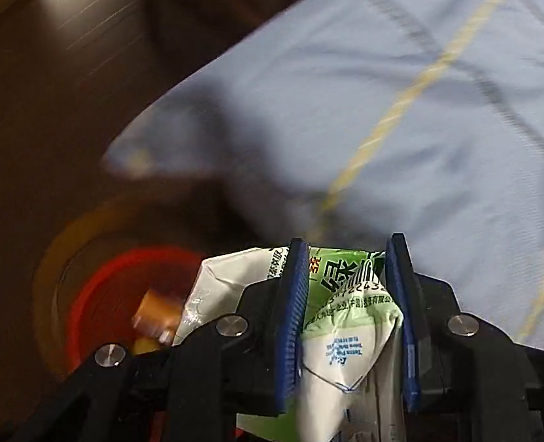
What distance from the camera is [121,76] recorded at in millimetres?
1066

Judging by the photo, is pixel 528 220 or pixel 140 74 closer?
pixel 528 220

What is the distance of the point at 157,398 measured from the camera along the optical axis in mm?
75

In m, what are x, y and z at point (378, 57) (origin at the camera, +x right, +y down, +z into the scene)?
(0.070, -0.109, 0.247)

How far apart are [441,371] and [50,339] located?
1.966ft

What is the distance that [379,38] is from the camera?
252 mm

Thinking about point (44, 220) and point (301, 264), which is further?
point (44, 220)

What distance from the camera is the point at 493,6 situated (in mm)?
289

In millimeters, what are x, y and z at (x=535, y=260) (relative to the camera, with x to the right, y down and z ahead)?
(175, 34, 231)

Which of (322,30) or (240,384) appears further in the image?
(322,30)

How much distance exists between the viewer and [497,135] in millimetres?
252

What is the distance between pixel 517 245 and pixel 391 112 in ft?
0.407

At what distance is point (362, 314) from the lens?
89 millimetres

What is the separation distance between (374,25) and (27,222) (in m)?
1.004

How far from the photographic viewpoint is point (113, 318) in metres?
0.456

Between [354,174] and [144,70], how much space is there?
1.035 metres

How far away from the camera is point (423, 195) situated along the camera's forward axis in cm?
22.5

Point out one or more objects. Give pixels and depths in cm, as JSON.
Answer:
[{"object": "worktop", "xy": [446, 70], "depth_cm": 25.7}, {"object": "red bin", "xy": [113, 292], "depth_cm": 42.4}, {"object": "crumpled drink carton", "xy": [348, 351], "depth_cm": 8.8}]
